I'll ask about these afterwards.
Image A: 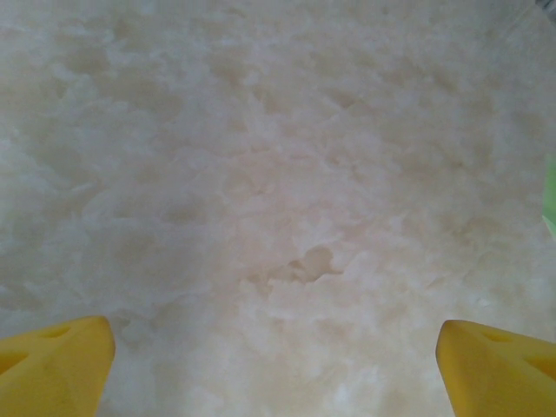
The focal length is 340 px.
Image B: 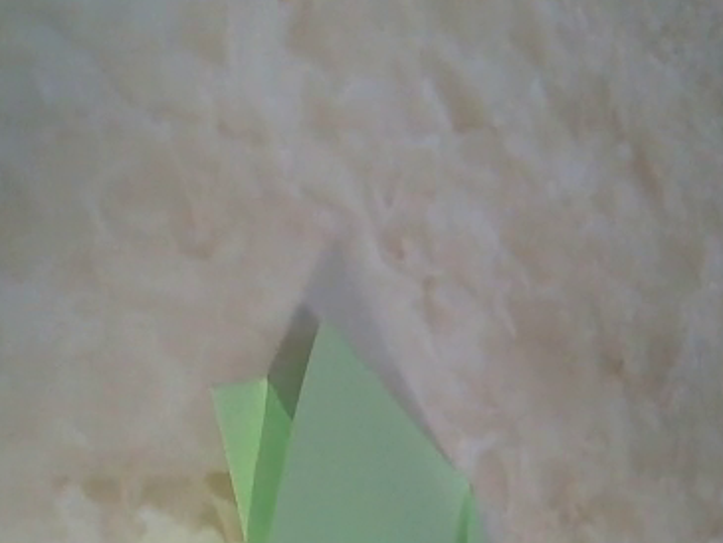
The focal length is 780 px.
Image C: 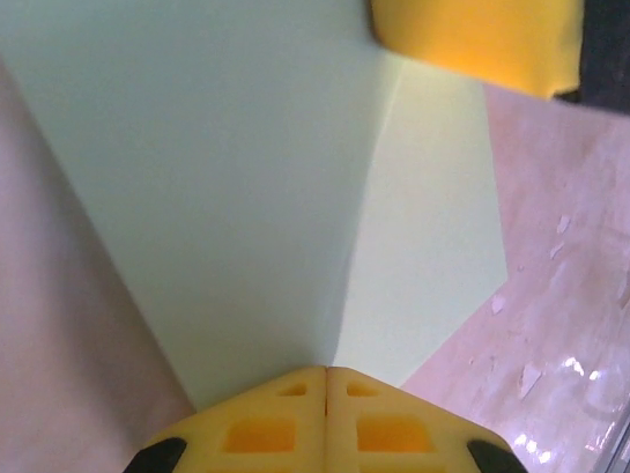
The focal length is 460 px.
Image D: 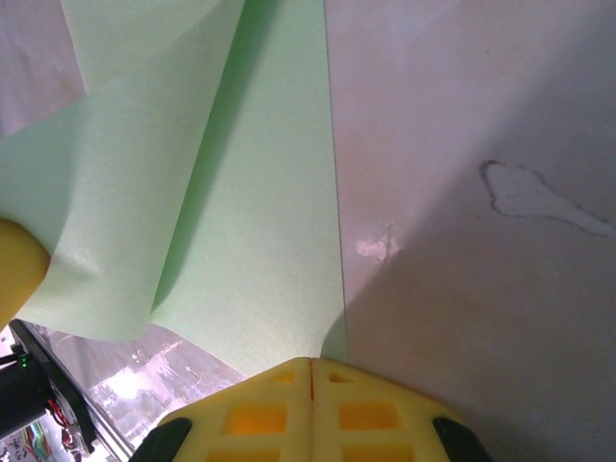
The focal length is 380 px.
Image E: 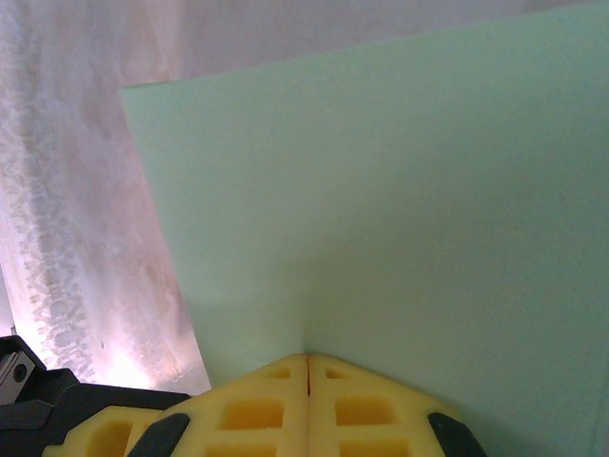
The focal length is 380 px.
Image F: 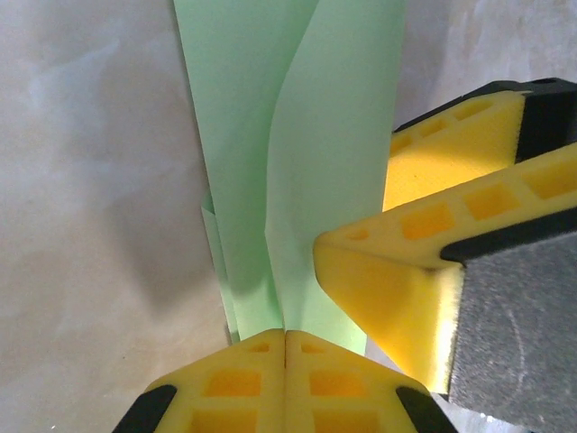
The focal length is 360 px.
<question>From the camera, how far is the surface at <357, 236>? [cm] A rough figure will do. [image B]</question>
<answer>28</answer>
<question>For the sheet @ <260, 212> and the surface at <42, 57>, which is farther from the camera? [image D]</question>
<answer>surface at <42, 57></answer>
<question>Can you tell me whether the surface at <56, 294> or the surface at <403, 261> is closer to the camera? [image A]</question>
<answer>surface at <56, 294></answer>
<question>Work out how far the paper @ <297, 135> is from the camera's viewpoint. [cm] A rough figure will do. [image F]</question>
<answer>10</answer>
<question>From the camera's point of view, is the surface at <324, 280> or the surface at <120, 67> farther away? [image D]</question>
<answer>surface at <120, 67></answer>
